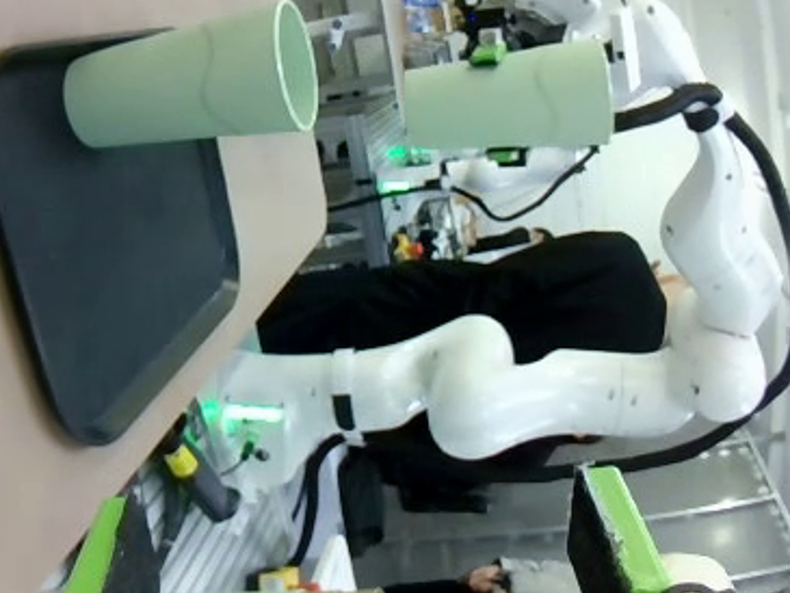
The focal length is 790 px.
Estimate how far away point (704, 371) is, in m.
0.894
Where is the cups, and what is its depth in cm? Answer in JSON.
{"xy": [193, 81], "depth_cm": 48.1}
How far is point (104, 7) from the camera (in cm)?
59.0
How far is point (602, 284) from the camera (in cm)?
125.2
